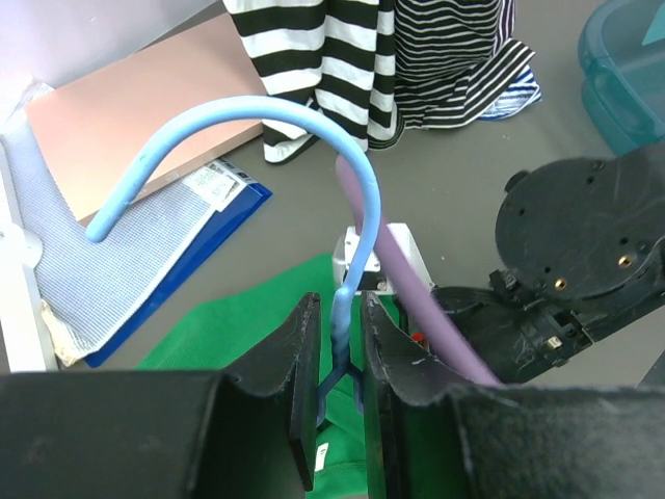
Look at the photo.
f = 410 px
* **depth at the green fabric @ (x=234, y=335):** 14.4 inches
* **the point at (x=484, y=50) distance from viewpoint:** 13.5 inches
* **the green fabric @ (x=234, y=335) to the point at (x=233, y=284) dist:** 2.4 inches
